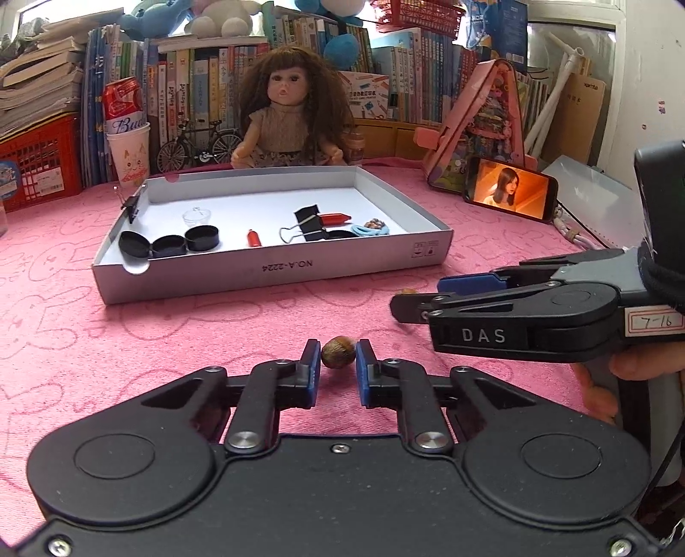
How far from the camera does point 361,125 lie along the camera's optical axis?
590 mm

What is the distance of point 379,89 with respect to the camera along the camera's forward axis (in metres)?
0.572

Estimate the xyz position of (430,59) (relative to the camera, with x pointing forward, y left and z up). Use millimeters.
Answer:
(591, -203, 477)

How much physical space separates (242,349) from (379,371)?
104mm

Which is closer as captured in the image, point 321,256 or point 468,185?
point 321,256

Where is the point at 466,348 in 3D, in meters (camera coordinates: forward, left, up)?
(0.133, -0.057, -0.035)

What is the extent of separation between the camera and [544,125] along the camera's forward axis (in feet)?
2.054

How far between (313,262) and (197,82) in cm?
47.9

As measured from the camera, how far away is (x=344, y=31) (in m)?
0.516

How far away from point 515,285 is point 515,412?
0.500 ft

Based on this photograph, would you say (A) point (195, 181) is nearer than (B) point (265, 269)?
No

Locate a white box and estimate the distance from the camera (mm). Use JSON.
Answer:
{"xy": [274, 274], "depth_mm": 232}

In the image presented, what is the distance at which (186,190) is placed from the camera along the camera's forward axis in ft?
1.243

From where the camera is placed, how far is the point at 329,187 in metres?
0.449

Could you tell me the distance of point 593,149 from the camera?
22.09 inches

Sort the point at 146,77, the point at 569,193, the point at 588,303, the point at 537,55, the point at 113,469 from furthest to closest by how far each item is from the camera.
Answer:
the point at 537,55
the point at 569,193
the point at 146,77
the point at 588,303
the point at 113,469

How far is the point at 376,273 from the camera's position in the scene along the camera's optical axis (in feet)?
0.885

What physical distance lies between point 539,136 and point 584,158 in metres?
0.133
